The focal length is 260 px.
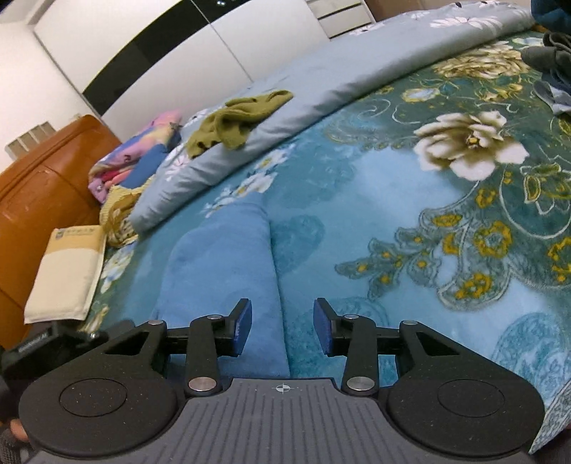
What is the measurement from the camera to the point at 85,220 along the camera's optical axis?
0.996m

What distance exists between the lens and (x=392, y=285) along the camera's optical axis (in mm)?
206

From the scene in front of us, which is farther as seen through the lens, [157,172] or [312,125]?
[157,172]

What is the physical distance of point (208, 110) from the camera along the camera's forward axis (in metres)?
1.367

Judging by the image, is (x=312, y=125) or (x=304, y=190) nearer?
(x=304, y=190)

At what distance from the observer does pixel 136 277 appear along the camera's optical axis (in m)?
0.530

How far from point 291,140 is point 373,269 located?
39.3 cm

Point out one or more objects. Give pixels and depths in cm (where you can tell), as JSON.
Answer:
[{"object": "olive green garment", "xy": [236, 121], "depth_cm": 55.0}, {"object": "orange headboard", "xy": [43, 186]}, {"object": "grey quilt", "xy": [321, 82], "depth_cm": 56.8}, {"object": "cream pillow", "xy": [68, 271], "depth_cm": 62.7}]

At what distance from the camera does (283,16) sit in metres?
1.317

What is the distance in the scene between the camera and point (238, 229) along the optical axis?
270mm

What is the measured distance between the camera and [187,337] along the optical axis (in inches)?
3.41

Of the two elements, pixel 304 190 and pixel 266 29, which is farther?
pixel 266 29

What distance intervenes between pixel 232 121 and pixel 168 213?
0.900 feet

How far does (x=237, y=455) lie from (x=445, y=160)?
0.322m

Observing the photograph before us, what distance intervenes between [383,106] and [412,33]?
44.8 cm

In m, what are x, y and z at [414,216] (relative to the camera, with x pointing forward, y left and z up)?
(0.237, -0.128, 0.027)

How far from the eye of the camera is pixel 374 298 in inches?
8.21

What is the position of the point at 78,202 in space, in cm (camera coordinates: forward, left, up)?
(98.3, 96.3, 19.8)
